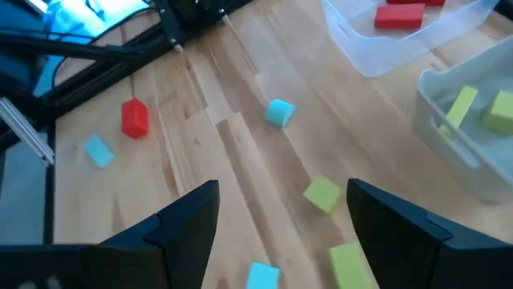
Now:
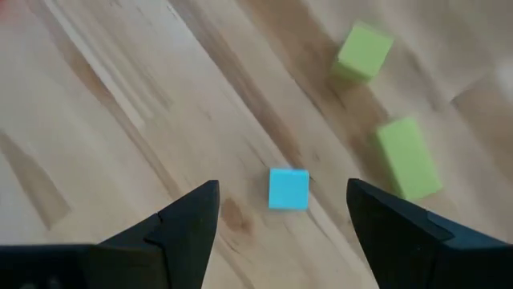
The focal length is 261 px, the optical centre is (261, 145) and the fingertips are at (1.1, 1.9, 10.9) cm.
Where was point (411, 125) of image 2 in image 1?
[353, 249]
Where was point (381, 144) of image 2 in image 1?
[332, 263]
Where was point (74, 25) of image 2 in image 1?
[174, 152]
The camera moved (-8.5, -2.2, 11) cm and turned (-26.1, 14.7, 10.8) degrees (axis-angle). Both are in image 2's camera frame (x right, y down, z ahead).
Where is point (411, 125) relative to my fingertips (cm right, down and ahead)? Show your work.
Match in image 1: (353, 249)
Lens distortion: small
With the camera's turn undone = (353, 249) rotated by (26.1, -14.7, -10.8) degrees = (284, 112)
Disparity in x = 284 - 411 = -127 px
Pixels from centre = 284 - 261 = 23 px
Depth = (focal length * move right - pixels from centre * move ahead) / disparity = (261 * (-8.5) - 23 * 11) / (-127) = (-2218.5 - 253) / (-127) = -2471.5 / (-127) = 19.5 cm
Right of the camera ~ 11.4 cm
Down from the camera ~ -1.5 cm
From the fingertips = (right, down, depth) - fingertips = (11.4, -1.5, 19.5) - (1.1, 1.9, 10.9) = (10.3, -3.4, 8.6) cm
Would the fingertips close on that exact spot? no
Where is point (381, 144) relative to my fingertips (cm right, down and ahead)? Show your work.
Match in image 1: (332, 263)
Lens distortion: small
With the camera's turn undone = (332, 263) rotated by (26.1, -14.7, -10.8) degrees = (268, 128)
Disparity in x = 268 - 381 = -113 px
Pixels from centre = 268 - 261 = 7 px
Depth = (focal length * move right - pixels from centre * move ahead) / disparity = (261 * (-8.5) - 7 * 11) / (-113) = (-2218.5 - 77) / (-113) = -2295.5 / (-113) = 20.3 cm
Right of the camera = (x - centre x) * depth / focal length = (381 - 261) * 20.3 / 261 = 9.3 cm
Down from the camera = (y - centre y) * depth / focal length = (144 - 145) * 20.3 / 261 = -0.1 cm
From the fingertips = (right, down, depth) - fingertips = (9.3, -0.1, 20.3) - (1.1, 1.9, 10.9) = (8.2, -2.0, 9.4) cm
Would the fingertips close on that exact spot? no
